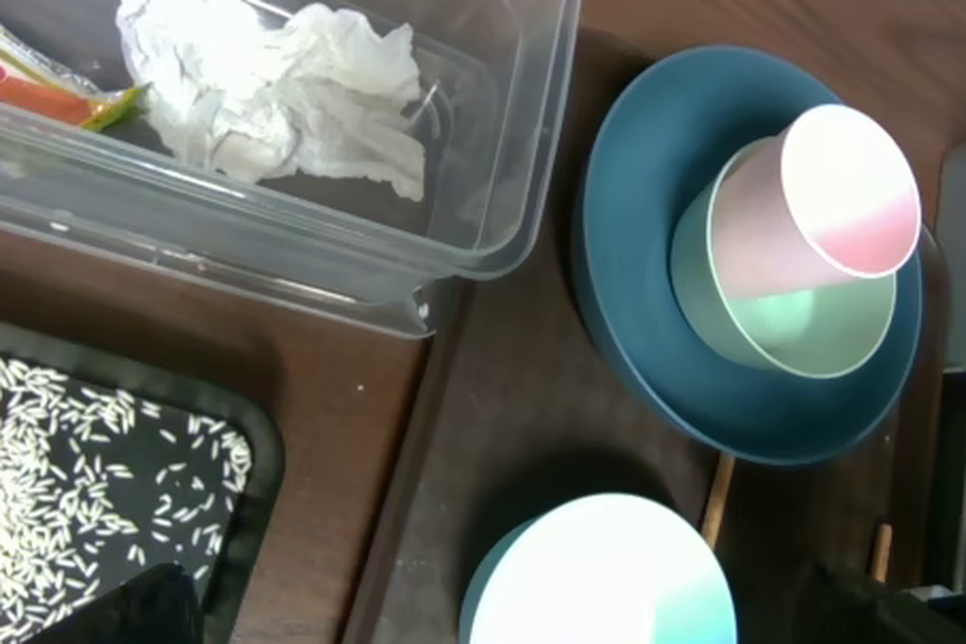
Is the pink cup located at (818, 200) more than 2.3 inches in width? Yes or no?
Yes.
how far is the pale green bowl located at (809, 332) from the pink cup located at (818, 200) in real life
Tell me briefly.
2.7 inches
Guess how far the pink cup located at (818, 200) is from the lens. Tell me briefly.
Around 12.0 inches.
